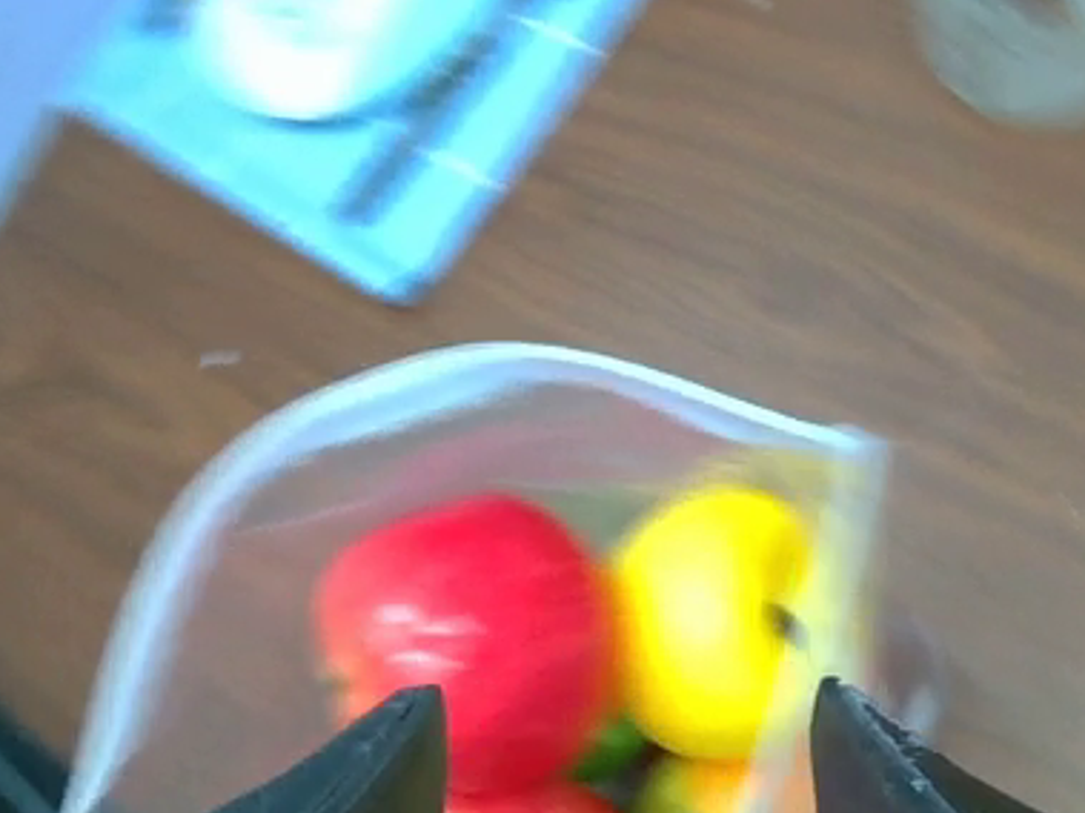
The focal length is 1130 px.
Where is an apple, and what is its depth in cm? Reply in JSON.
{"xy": [470, 596], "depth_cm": 28.6}
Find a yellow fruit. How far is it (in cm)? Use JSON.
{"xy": [711, 573], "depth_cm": 30.2}
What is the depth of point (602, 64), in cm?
55.1
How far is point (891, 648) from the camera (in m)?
0.439
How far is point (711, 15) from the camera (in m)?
0.535
